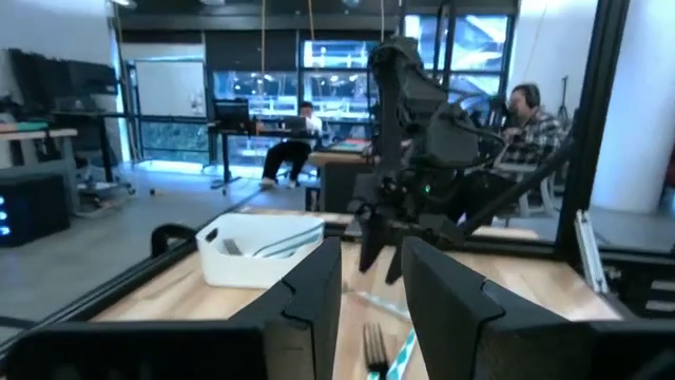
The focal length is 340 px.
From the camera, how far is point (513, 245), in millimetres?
Approx. 702 millimetres.
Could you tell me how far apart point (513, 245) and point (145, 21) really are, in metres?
Approx. 5.623 metres.
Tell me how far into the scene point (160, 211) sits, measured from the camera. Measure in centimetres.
Approx. 347.0 centimetres.
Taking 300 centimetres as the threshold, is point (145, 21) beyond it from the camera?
Yes.
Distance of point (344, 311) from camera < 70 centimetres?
Yes.
